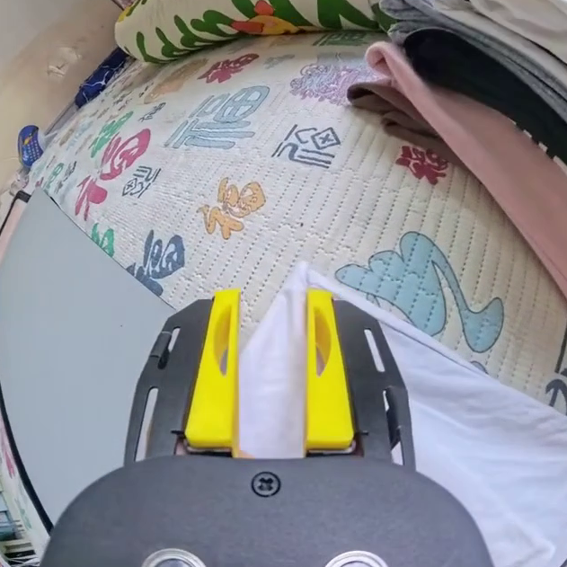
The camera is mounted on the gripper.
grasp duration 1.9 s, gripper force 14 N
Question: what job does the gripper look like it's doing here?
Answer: Handling or folding white fabric

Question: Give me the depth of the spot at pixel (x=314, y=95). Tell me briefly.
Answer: Roughly 53.6 centimeters from the viewpoint.

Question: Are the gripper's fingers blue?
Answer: No, they're yellow.

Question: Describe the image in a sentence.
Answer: A black gripper with yellow fingers is over a corner of white fabric on a quilted surface printed with colourful Chinese characters, with a grey panel to the left and a stack of folded cloth at the upper right.

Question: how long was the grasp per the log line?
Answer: 1.9 s

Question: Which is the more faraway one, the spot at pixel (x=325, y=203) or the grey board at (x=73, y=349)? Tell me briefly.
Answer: That's the grey board at (x=73, y=349).

